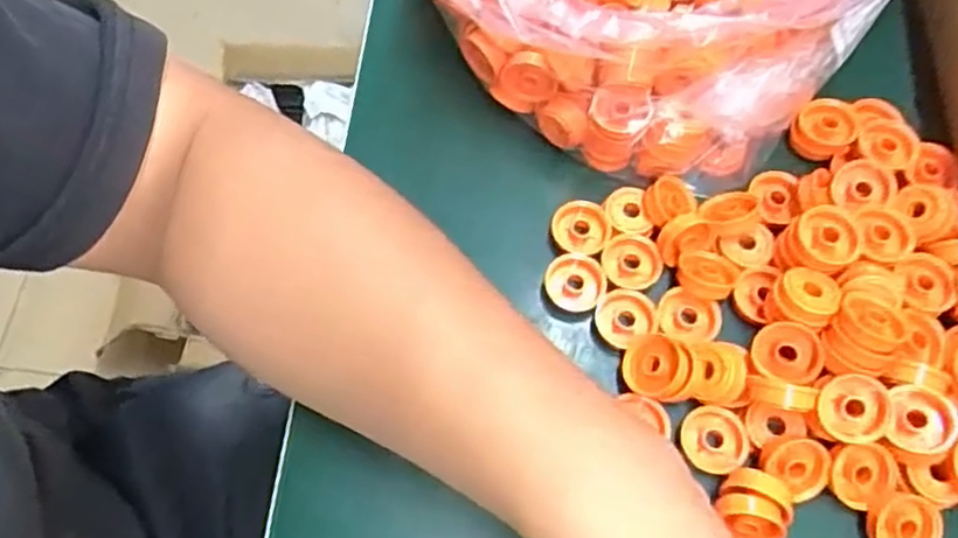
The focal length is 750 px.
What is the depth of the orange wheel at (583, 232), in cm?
33.7
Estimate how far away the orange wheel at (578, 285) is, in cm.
32.6
